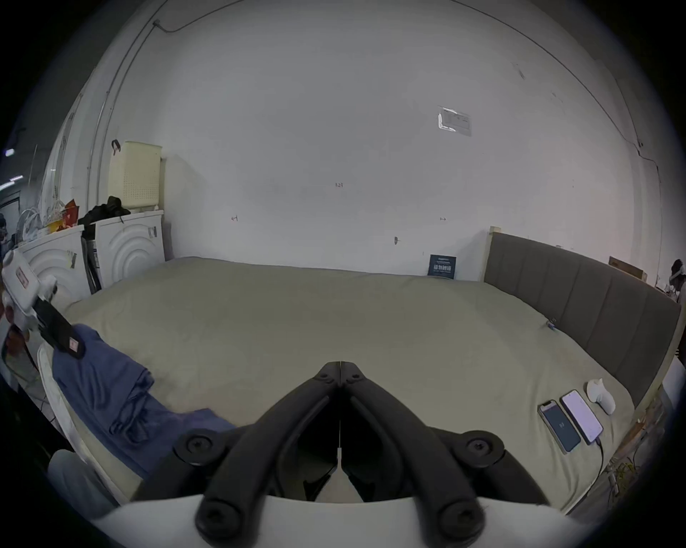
Measured from the camera, pixel (199, 188) is 1071mm away.
The distance between the lens and pixel (244, 172) is 1038mm.
When pixel (506, 197) and pixel (398, 408) are compared by distance to the camera, the closer is pixel (398, 408).
The range from the camera to pixel (438, 213) is 1056mm.
The actual distance between pixel (506, 197) and pixel (377, 199) is close to 880mm.
